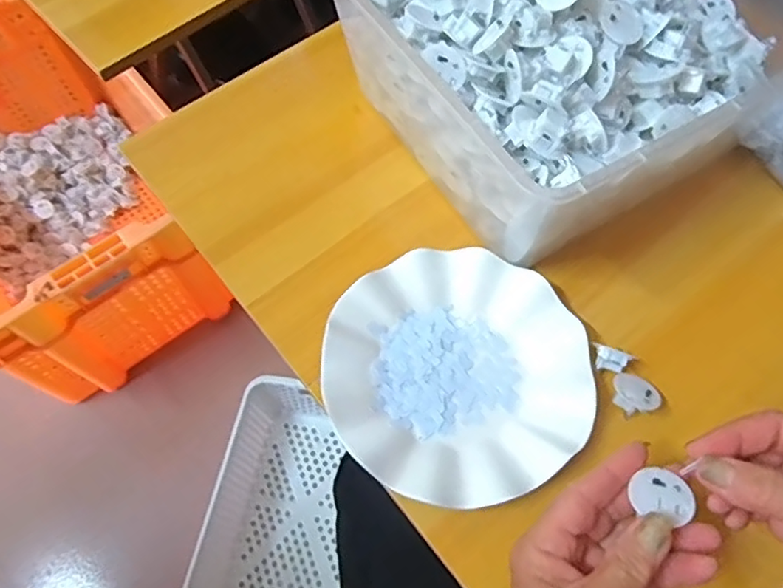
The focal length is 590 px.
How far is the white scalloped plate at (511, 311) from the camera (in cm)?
42.2
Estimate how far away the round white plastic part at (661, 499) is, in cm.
31.8
